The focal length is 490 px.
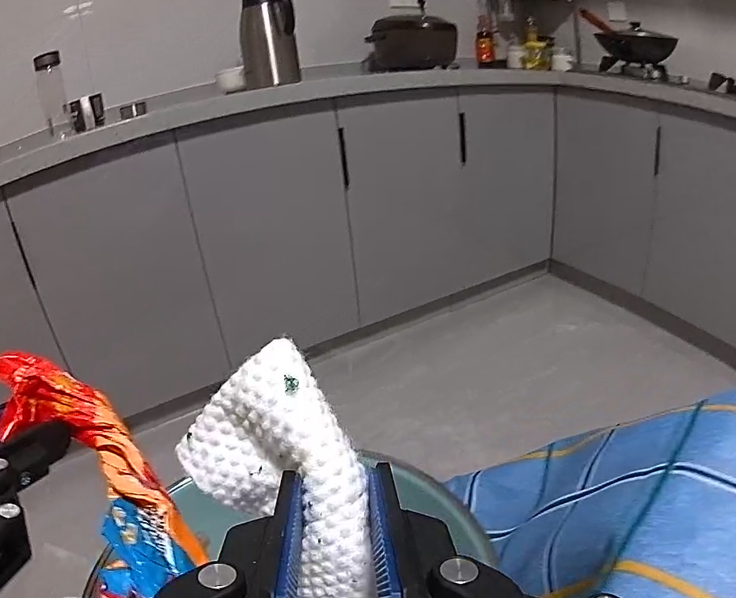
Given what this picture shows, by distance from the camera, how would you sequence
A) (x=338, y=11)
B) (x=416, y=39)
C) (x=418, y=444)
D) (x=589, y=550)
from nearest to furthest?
1. (x=589, y=550)
2. (x=418, y=444)
3. (x=416, y=39)
4. (x=338, y=11)

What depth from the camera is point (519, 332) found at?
1497mm

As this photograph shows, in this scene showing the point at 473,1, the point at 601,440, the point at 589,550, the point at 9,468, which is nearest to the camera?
the point at 9,468

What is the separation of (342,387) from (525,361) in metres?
0.539

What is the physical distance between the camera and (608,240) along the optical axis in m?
1.536

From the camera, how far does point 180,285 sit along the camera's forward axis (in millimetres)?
1095

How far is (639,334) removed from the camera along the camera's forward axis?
4.699ft

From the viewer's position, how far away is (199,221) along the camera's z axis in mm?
1062

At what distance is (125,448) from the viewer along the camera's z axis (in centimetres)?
17.3

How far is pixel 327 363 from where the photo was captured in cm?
142.7

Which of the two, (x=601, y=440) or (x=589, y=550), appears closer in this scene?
(x=589, y=550)

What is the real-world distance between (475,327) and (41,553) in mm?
1393

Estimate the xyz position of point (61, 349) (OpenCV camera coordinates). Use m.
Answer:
(-0.711, 0.100, 0.976)

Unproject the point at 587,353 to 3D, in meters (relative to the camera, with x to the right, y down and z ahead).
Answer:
(0.668, 0.147, 1.373)

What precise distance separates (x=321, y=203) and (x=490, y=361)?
649 mm

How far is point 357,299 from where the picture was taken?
4.574 ft

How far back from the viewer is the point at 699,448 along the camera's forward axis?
244mm

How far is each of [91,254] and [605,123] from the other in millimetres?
1513

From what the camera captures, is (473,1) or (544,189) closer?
(544,189)

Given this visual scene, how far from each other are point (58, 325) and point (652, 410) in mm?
1496

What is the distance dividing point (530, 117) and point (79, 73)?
4.741 ft

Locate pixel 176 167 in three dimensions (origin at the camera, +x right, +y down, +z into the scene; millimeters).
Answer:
(-410, -298, 986)

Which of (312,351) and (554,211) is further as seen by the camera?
(554,211)
